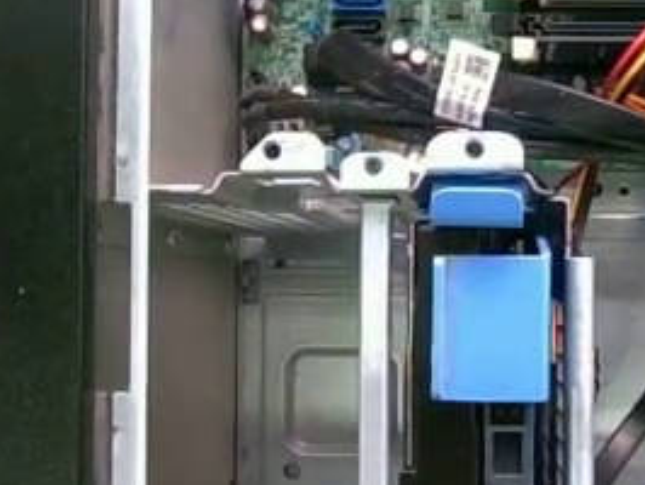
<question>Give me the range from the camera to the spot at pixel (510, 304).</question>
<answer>about 168 mm</answer>
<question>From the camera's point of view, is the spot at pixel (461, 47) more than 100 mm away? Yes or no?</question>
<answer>yes</answer>
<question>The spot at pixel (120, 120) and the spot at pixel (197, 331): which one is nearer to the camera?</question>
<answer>the spot at pixel (120, 120)</answer>
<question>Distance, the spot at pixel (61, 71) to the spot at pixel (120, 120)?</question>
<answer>about 12 mm</answer>
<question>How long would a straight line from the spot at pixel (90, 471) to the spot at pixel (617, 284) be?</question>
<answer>about 206 mm</answer>
